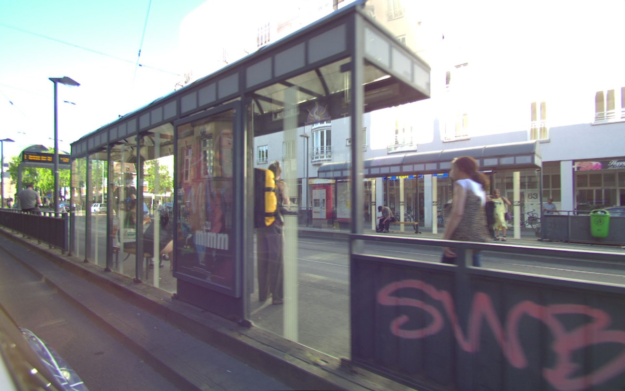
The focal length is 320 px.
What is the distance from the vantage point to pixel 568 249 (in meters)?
7.89

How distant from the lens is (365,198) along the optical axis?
2268mm

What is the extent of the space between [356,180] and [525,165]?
1023 centimetres

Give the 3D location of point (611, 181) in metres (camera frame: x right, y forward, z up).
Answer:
(16.41, 17.57, 0.66)

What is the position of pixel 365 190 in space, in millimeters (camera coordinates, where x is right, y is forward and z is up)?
(397, 2218, 23)

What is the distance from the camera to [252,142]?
312 cm

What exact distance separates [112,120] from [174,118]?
7.84 ft

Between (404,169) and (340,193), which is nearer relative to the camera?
(340,193)

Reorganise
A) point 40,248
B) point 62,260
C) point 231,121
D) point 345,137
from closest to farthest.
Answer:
point 345,137
point 231,121
point 62,260
point 40,248

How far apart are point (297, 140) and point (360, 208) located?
0.85 m

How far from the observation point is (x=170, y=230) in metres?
5.03

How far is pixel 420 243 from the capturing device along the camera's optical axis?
10.2m

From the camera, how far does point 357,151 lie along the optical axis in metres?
2.32

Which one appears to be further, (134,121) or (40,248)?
(40,248)

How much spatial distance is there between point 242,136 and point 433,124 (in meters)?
18.6

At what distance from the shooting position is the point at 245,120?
313cm

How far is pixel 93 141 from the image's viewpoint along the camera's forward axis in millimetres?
6345

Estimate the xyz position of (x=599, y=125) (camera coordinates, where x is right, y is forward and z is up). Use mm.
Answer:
(13112, 14582, 3004)

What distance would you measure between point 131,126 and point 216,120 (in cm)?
247

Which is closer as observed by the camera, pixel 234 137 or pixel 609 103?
pixel 234 137

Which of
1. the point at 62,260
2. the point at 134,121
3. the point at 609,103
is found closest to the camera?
the point at 134,121

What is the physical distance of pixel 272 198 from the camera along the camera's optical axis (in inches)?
141

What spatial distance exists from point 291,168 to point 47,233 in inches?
359
